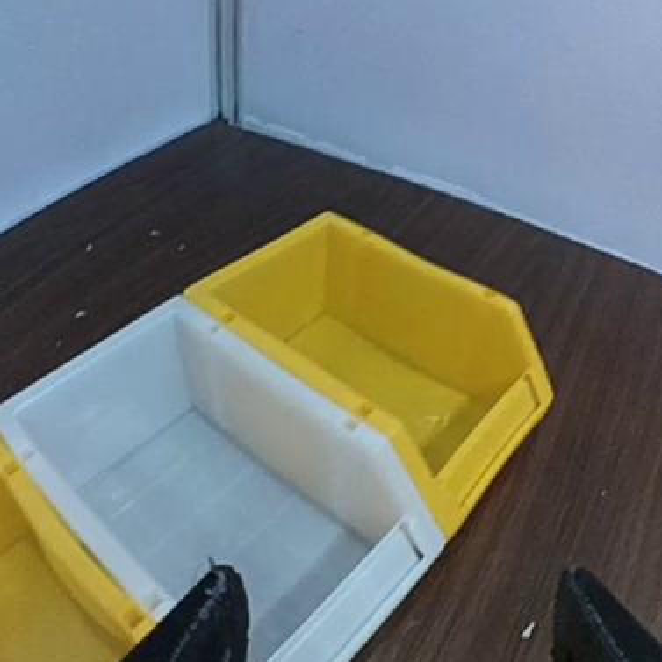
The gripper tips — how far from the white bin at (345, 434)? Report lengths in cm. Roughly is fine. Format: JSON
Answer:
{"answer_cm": 15}
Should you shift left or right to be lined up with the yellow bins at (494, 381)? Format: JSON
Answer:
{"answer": "right"}
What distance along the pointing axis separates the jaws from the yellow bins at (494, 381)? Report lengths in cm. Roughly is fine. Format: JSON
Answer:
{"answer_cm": 23}
